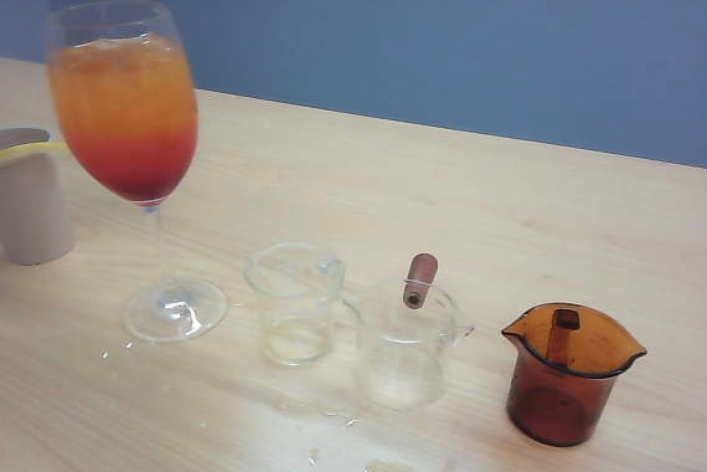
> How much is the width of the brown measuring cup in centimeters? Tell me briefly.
I'd estimate 6.2 cm.
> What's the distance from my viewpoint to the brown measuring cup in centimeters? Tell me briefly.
Depth: 28.0 cm.
